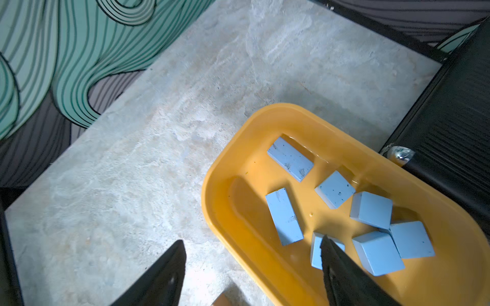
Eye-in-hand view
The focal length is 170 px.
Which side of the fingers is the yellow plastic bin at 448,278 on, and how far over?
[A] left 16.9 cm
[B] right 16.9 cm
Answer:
[B] right 16.9 cm
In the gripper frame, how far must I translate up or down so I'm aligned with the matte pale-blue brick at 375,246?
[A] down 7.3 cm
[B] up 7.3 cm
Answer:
[A] down 7.3 cm
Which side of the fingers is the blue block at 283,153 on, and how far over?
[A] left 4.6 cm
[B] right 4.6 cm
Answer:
[B] right 4.6 cm
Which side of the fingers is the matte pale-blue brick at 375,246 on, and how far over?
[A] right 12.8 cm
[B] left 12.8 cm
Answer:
[A] right 12.8 cm
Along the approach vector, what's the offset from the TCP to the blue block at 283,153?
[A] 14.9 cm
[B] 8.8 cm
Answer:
[A] 14.9 cm
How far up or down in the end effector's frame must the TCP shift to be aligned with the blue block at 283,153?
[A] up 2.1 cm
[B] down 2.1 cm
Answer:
[B] down 2.1 cm
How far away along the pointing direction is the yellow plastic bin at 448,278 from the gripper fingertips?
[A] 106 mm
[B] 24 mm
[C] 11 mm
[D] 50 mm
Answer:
[B] 24 mm
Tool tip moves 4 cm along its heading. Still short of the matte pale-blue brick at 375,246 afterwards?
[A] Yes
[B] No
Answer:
[A] Yes
